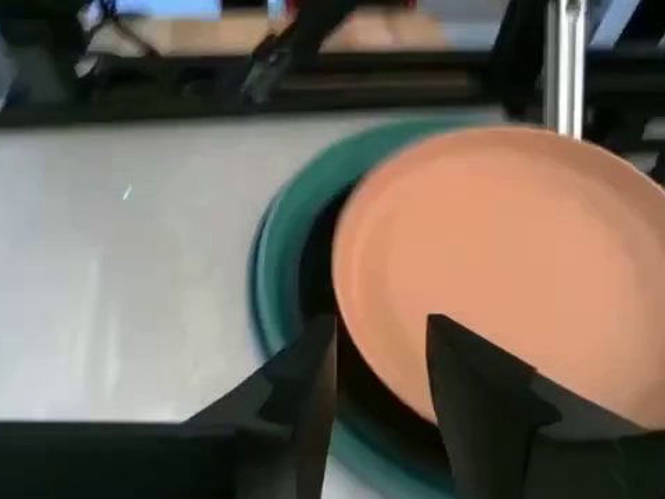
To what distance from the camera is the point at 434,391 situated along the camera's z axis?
0.095 metres

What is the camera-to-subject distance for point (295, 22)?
11.98 inches

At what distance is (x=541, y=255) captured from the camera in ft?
0.768

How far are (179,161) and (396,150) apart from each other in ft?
0.497

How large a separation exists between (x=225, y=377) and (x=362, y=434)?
7.6cm

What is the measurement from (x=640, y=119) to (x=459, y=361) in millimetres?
442

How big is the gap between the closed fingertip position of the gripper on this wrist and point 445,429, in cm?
2.8

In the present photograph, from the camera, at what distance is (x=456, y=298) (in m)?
0.221

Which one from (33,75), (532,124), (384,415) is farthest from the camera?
(532,124)

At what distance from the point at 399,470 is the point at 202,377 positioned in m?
0.104

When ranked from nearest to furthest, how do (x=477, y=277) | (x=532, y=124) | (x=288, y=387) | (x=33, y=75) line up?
1. (x=288, y=387)
2. (x=477, y=277)
3. (x=33, y=75)
4. (x=532, y=124)

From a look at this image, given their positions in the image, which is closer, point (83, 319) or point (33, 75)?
point (83, 319)

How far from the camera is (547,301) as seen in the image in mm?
220

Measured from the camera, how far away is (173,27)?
1.334ft

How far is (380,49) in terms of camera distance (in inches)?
15.41

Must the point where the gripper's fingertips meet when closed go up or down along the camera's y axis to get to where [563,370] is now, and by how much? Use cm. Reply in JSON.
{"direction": "down", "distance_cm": 3.5}

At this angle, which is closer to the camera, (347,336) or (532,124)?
(347,336)

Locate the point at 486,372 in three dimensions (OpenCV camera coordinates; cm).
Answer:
(2.6, 2.0, 7.4)

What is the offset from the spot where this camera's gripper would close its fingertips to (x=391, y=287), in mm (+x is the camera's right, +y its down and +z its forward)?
(18, -1, 113)

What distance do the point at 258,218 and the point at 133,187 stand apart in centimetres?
8.7

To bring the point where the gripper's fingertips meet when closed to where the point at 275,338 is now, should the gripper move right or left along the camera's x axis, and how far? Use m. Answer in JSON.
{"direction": "left", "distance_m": 0.037}

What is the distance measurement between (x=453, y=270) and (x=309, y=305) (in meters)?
0.076

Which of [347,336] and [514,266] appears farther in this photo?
[514,266]

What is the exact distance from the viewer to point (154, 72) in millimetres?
345

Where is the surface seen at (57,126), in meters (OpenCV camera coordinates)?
(-0.200, -0.089, 0.327)

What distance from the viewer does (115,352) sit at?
228mm

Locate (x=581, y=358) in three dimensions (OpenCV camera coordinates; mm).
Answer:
(115, 50, 203)
